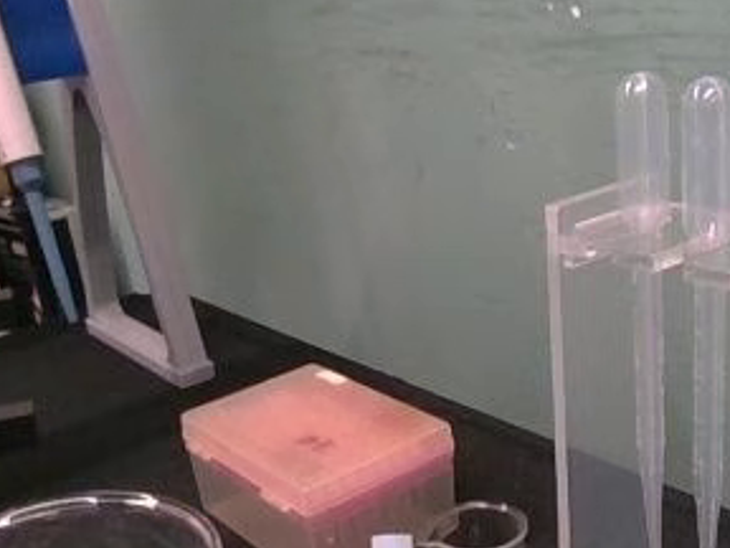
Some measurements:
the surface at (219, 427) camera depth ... 48.6 cm
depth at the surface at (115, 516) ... 28.7 cm
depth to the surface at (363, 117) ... 106.7 cm
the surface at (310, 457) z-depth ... 44.3 cm
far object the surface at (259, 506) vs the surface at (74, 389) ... The surface at (74, 389)
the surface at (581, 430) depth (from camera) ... 29.5 cm
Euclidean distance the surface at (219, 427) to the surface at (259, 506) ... 5.5 cm
